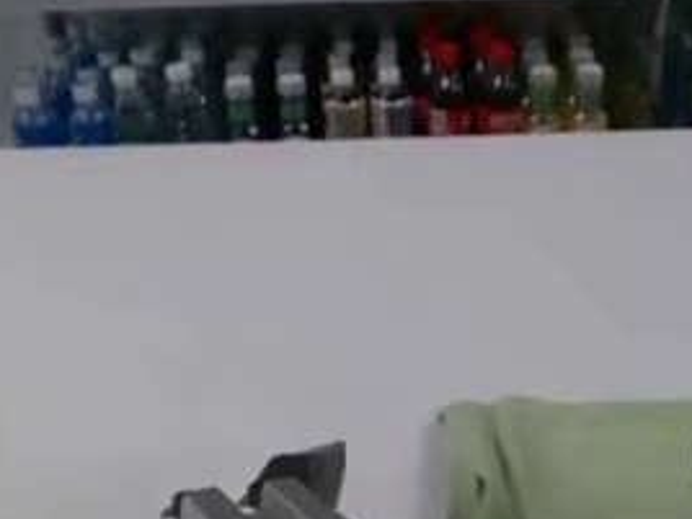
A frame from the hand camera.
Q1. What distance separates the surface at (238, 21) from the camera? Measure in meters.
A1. 1.393 m from the camera.

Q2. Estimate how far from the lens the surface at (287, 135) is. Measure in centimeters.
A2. Close to 125.5 cm.

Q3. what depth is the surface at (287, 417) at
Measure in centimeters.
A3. It's 31.4 cm away.

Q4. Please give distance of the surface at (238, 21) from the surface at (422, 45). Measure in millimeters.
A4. They're about 311 mm apart.

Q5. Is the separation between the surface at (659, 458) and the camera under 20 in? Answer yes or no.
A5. Yes.

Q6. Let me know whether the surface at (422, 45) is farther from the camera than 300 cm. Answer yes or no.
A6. No.

